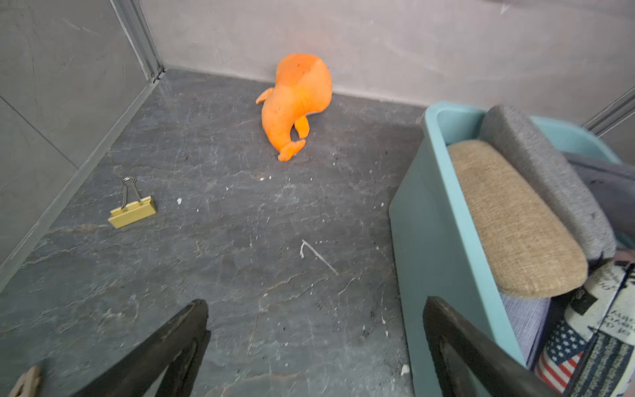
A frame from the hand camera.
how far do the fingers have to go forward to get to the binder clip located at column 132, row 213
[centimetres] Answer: 20.6 cm
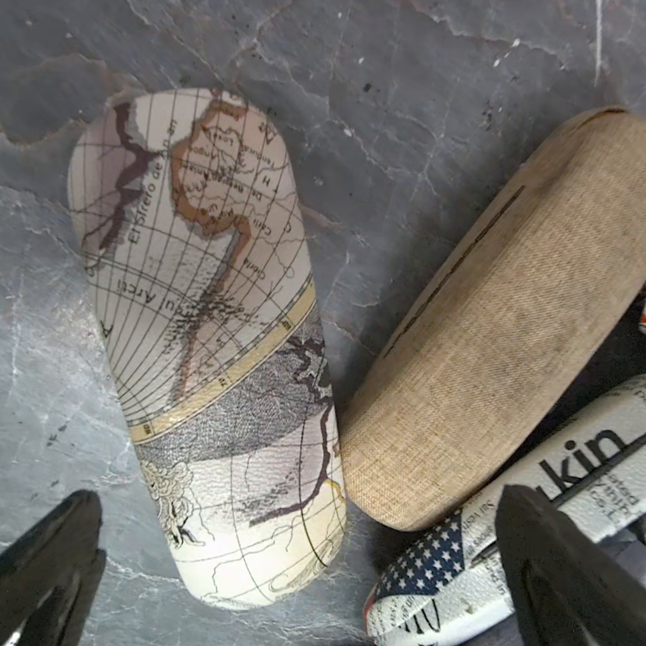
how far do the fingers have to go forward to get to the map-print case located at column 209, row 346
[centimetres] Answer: 3.7 cm
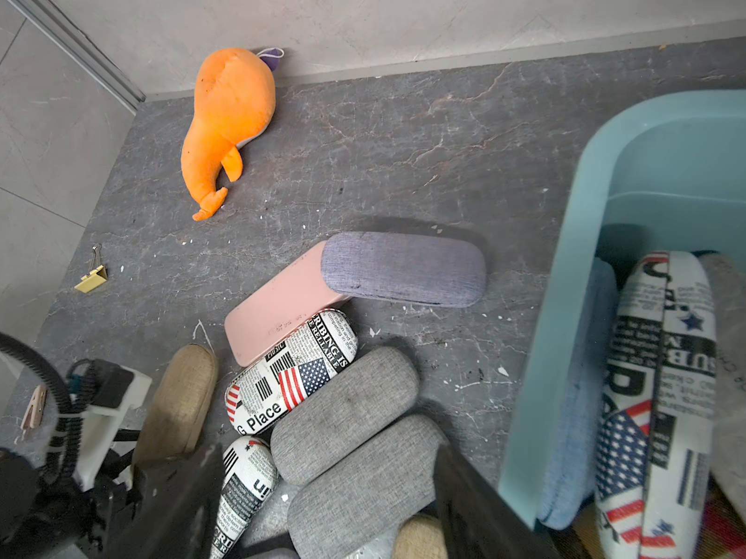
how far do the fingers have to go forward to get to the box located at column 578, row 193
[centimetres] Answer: 8.4 cm
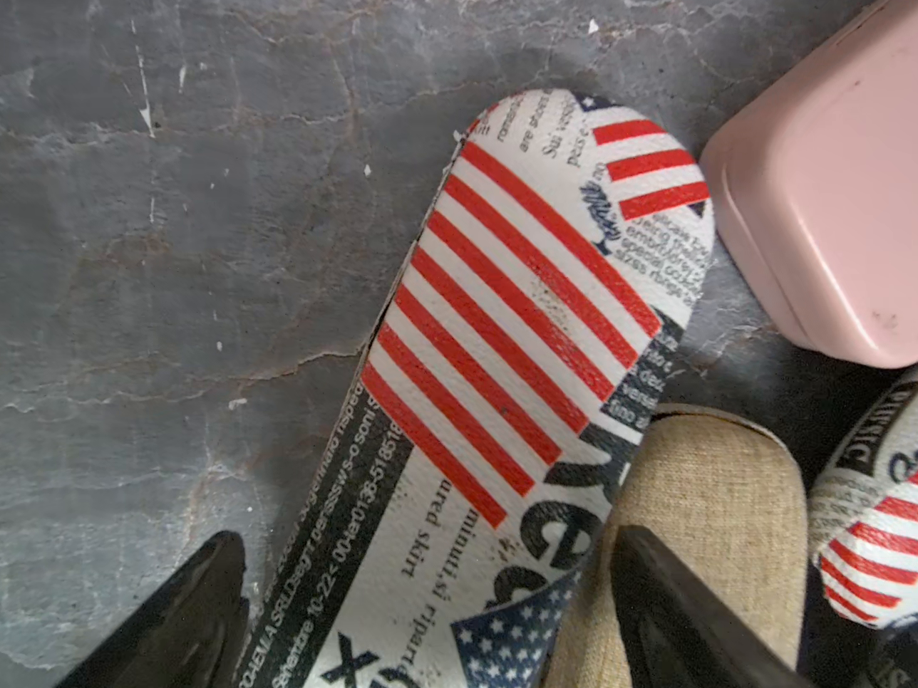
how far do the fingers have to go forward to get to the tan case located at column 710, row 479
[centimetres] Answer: 1.7 cm
